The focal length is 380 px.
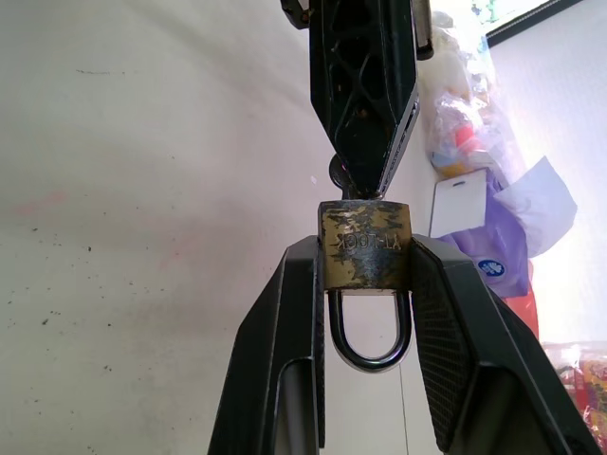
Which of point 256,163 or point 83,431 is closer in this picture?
point 83,431

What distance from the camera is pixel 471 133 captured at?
40.5 cm

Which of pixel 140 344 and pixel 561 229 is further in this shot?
pixel 561 229

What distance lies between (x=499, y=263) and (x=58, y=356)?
0.362m

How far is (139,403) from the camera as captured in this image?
0.131 m

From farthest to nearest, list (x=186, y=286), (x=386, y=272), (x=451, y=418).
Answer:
(x=186, y=286), (x=386, y=272), (x=451, y=418)

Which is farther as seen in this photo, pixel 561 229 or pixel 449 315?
pixel 561 229

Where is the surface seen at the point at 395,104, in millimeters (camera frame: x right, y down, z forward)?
(25, -32, 97)

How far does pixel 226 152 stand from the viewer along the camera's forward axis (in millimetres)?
197

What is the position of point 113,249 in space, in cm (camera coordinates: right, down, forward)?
(-6.9, 0.9, 13.9)

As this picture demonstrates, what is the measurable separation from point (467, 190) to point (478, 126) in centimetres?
8.6

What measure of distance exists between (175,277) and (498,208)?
1.053 feet

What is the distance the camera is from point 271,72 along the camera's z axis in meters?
0.247

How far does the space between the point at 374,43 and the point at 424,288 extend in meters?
0.063

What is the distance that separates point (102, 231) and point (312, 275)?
0.097m

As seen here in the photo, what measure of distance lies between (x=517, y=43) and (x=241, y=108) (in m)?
0.772

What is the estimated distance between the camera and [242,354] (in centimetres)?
6.2

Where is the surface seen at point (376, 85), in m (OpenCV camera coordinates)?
(0.020, -0.037, 0.097)

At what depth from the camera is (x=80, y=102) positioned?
0.143 metres

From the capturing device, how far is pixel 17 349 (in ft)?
0.358

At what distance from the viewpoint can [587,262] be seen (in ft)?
1.826

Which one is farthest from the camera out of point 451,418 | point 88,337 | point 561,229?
point 561,229

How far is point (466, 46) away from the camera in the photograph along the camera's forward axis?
0.471 metres
